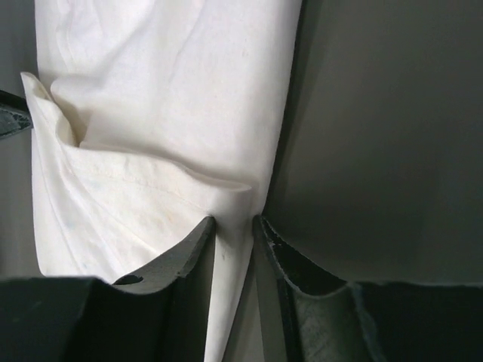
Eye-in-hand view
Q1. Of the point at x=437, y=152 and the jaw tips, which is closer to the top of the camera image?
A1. the point at x=437, y=152

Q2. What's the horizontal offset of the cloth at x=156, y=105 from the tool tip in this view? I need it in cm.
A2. 4.5 cm left

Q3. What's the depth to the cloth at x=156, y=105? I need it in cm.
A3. 16.9 cm

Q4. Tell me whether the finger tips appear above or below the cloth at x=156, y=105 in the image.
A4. below

